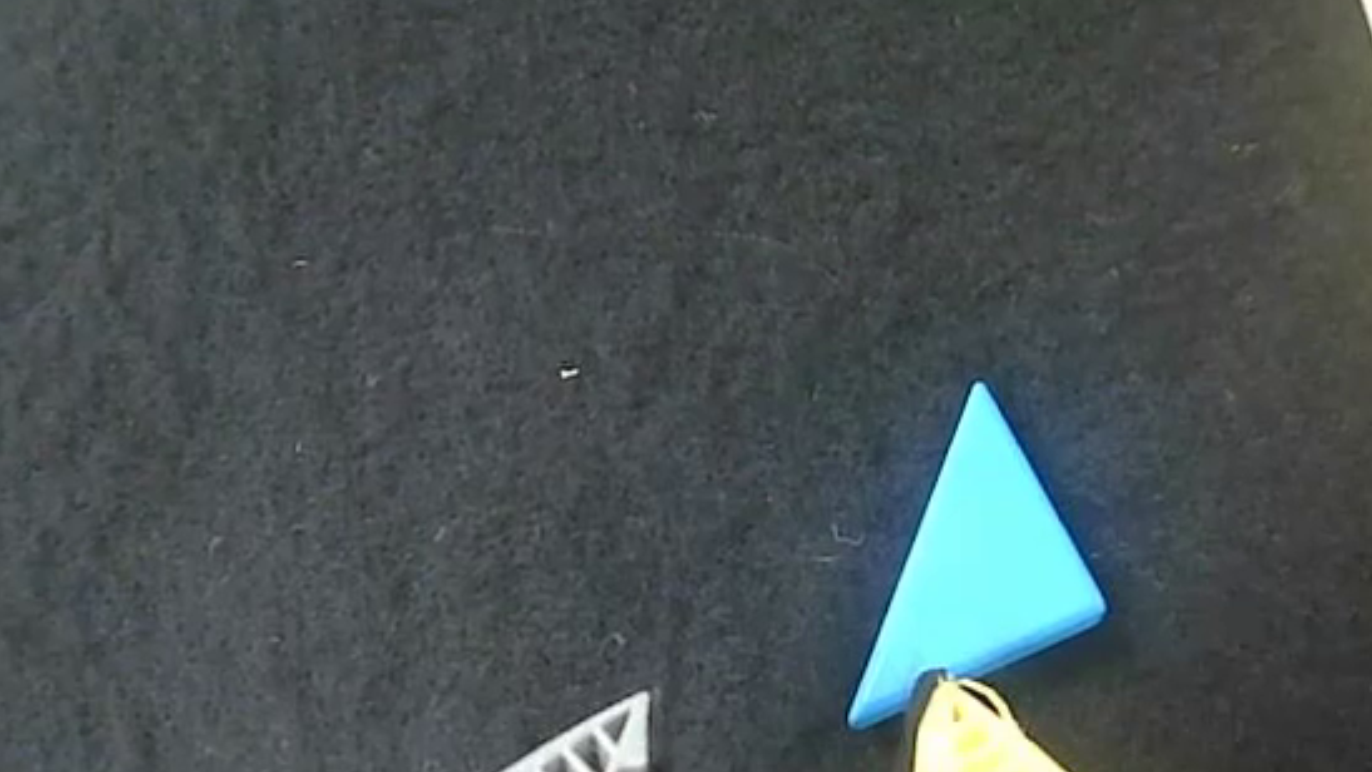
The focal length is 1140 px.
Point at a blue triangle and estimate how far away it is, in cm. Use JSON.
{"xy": [981, 565], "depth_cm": 14.0}
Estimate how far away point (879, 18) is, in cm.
17.0
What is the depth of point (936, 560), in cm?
14.2
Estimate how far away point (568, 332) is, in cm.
17.0
